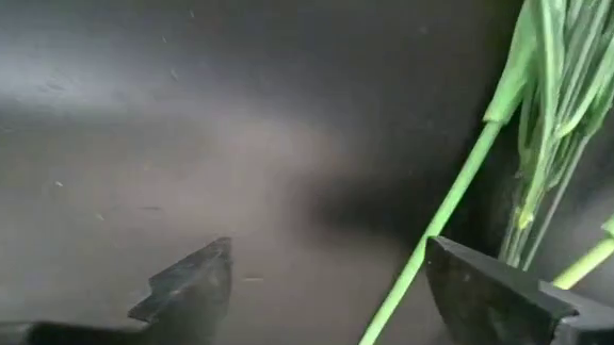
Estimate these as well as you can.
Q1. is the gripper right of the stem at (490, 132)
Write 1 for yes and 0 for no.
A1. 0

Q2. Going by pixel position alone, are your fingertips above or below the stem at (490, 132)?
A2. Below.

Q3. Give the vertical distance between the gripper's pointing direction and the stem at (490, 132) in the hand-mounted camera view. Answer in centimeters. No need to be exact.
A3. Up by 3 centimetres.

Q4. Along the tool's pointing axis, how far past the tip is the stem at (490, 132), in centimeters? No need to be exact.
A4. Roughly 2 centimetres.

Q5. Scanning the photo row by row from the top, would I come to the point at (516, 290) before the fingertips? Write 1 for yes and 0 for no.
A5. 0.

